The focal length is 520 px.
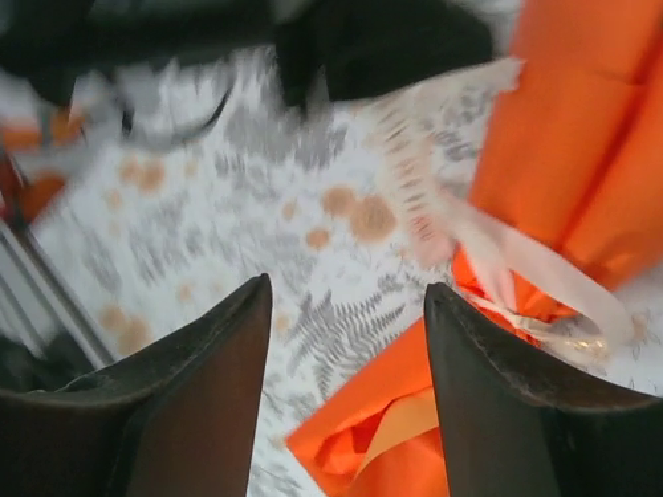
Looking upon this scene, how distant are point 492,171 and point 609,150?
0.243ft

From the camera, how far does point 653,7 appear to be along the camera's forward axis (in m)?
0.297

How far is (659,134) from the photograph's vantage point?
28.8 cm

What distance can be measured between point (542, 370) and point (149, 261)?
1.691 feet

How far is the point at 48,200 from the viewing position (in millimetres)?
710

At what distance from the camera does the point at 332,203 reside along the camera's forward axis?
1.564ft

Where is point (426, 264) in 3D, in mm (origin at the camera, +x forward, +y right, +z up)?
(408, 75, -12)

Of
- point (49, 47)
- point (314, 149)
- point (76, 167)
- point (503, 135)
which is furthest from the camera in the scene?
point (76, 167)

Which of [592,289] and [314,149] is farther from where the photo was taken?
[314,149]

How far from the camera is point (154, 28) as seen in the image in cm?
18.6

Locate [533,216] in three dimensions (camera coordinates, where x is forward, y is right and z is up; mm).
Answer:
(315, 125, 20)

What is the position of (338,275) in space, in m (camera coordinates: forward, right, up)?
(0.449, 0.007, -0.022)

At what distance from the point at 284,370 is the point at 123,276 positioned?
0.226 metres

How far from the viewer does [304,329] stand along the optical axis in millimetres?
445

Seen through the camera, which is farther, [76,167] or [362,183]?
[76,167]

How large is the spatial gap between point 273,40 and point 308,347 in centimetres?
29.6

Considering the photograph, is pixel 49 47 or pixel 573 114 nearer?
pixel 49 47

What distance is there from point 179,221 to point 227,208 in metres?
0.059

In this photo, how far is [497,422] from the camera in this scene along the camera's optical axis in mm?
75

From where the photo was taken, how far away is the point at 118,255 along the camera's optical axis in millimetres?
570

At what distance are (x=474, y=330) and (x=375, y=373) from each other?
0.236 meters

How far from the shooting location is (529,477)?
62 mm

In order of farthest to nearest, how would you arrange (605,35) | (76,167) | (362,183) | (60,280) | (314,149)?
(76,167) → (60,280) → (314,149) → (362,183) → (605,35)
